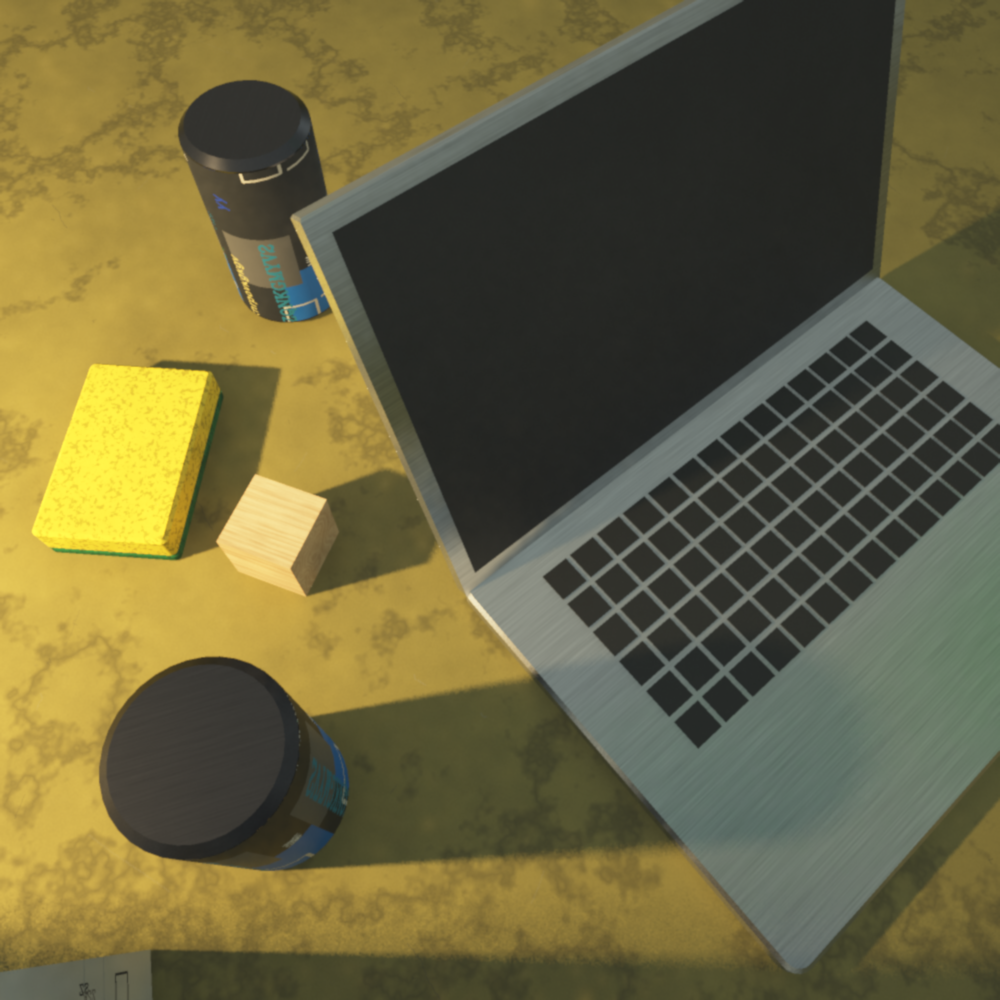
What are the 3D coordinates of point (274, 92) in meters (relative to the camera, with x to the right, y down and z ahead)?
(-0.115, -0.208, 0.411)

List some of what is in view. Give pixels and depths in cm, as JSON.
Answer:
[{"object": "laptop", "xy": [701, 439], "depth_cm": 45.3}, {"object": "block", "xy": [279, 535], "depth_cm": 39.2}]

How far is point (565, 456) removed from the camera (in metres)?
0.406

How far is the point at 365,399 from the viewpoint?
474mm

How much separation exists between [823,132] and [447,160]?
229 mm

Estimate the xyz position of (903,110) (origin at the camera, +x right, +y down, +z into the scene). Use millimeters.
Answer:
(299, -289, 597)

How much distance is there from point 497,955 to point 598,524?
0.208m

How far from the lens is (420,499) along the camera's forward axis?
366mm

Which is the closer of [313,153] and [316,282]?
[313,153]

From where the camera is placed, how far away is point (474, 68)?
60.8 centimetres

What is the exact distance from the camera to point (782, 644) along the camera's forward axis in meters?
0.400

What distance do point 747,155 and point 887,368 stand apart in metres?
0.169

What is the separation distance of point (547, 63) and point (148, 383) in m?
0.390

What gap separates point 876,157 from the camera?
0.448 meters

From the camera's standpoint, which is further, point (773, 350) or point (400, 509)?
point (773, 350)

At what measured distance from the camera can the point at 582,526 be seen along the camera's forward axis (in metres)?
0.427

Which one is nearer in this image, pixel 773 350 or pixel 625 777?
pixel 625 777

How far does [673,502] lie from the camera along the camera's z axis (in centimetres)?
43.4
